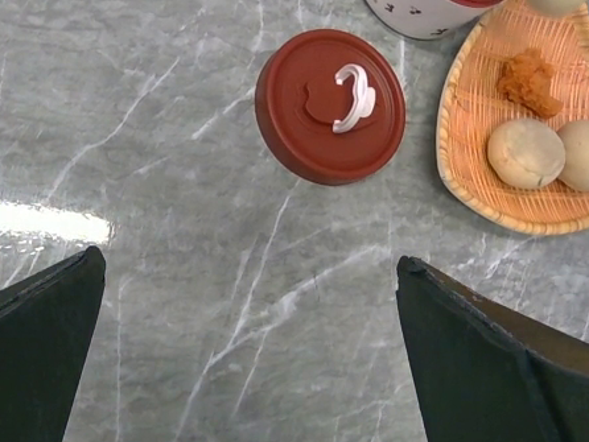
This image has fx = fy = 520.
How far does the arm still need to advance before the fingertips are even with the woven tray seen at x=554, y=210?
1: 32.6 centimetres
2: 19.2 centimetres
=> 2
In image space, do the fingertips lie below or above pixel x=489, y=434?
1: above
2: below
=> 1
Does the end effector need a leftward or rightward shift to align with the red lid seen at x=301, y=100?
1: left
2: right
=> 2
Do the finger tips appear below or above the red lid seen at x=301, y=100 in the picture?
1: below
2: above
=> 1
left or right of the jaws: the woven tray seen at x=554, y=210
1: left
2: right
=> 2
